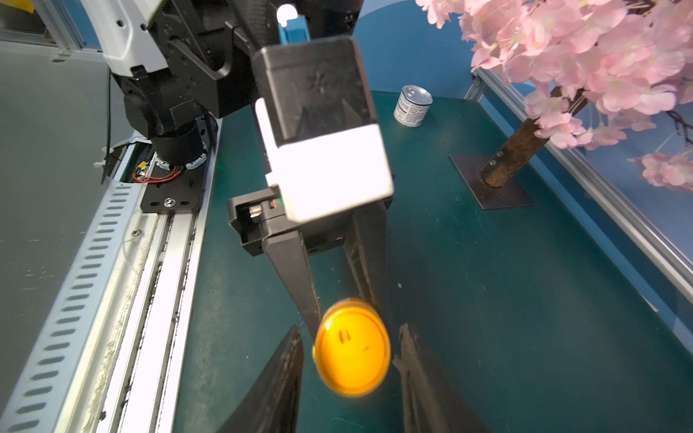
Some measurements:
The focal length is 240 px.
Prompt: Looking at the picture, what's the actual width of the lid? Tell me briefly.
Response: Best guess: 3.3 centimetres.

